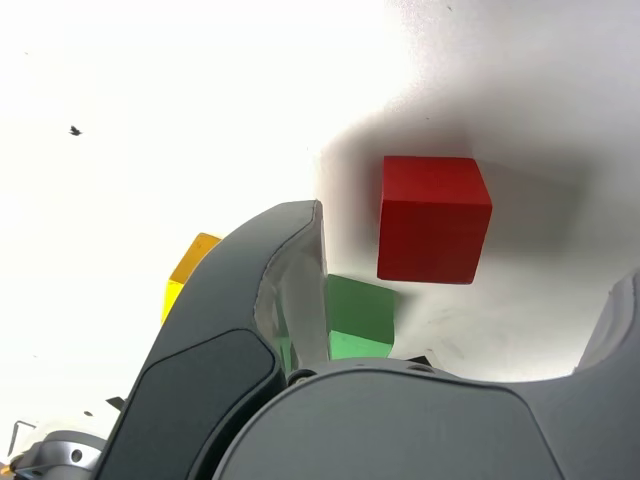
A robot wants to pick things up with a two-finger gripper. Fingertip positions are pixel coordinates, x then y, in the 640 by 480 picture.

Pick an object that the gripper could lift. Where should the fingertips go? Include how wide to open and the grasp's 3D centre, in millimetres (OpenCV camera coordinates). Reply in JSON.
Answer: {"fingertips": [[356, 203], [494, 210]], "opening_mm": 62, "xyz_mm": [49, -15, 179]}

